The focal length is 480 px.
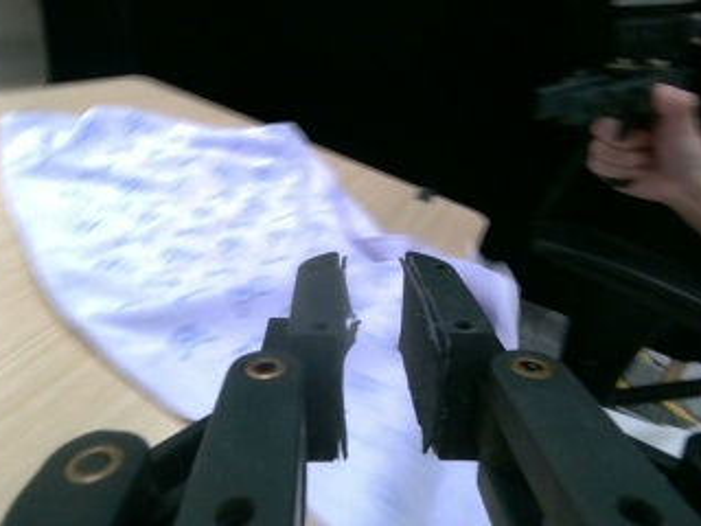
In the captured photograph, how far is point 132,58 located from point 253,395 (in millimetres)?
1416

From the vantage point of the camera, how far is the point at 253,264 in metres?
0.418

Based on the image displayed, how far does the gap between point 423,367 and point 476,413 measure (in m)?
0.013

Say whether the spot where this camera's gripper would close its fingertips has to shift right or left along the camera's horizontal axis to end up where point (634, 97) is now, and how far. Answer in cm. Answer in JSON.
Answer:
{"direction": "right", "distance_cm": 22.0}

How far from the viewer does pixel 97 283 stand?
0.340 m

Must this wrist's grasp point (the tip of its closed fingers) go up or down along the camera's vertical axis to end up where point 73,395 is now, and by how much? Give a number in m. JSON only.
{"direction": "down", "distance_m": 0.069}

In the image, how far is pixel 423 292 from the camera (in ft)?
0.305

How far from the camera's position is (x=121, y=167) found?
48.9cm

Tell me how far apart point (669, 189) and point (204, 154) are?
0.495 m

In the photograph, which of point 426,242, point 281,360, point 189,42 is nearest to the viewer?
point 281,360

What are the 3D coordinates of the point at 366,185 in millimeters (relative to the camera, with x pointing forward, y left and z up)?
(623, -20, 101)

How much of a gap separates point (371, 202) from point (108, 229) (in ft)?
0.992

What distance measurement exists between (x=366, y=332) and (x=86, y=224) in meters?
0.256

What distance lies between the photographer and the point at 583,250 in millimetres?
494

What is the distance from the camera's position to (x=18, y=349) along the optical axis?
0.277 m

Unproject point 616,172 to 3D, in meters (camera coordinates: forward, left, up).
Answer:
(0.455, -0.248, 0.085)

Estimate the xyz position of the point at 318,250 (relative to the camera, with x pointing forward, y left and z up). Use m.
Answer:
(0.466, 0.032, 0.012)

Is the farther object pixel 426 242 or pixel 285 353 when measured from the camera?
pixel 426 242

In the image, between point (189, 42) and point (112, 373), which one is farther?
point (189, 42)

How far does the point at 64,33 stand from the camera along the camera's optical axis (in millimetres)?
1235

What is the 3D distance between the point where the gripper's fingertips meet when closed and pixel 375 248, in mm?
368

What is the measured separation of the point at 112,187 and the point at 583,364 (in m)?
0.554

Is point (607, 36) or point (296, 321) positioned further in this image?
point (607, 36)

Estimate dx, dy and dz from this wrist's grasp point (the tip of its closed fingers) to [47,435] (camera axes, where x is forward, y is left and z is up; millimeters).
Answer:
(128, 165, -84)

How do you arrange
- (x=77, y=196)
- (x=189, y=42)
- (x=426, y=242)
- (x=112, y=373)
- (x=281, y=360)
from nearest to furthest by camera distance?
1. (x=281, y=360)
2. (x=112, y=373)
3. (x=77, y=196)
4. (x=426, y=242)
5. (x=189, y=42)

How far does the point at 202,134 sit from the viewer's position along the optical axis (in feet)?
2.015

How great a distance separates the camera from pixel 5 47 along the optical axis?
1.563 meters
